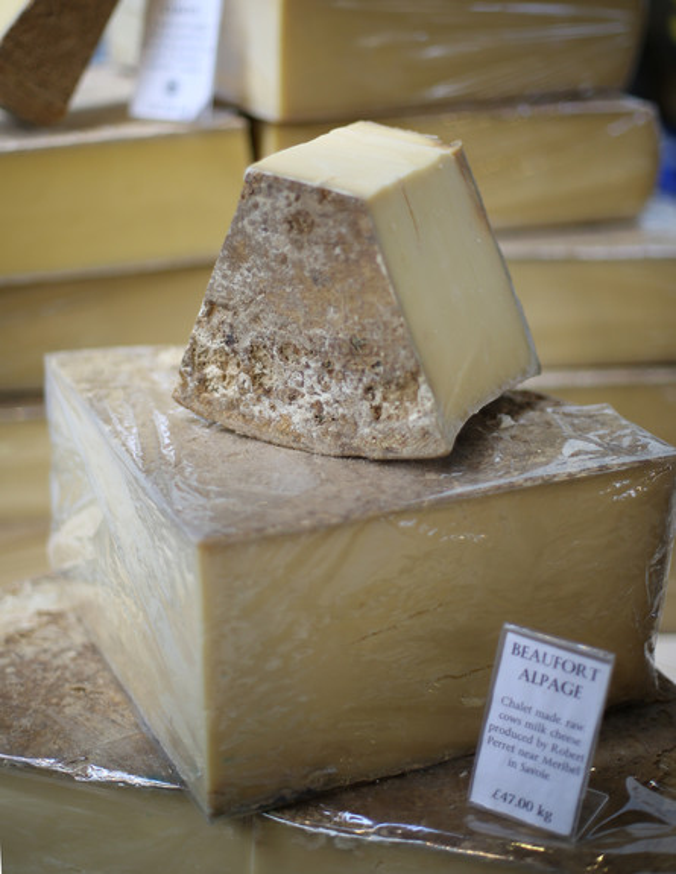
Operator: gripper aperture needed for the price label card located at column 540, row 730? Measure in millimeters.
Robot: It's about 58mm across.
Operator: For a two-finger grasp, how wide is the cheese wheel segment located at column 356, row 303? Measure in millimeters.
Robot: Best guess: 167mm.
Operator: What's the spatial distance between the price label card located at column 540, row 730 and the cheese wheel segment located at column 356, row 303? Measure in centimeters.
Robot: I get 23.8cm.
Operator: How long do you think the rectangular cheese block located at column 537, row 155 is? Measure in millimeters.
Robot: It's 331mm long.
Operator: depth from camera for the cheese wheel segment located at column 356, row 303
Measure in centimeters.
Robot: It's about 87.7cm away.
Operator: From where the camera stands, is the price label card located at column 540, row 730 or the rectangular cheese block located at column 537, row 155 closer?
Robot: Closer: the price label card
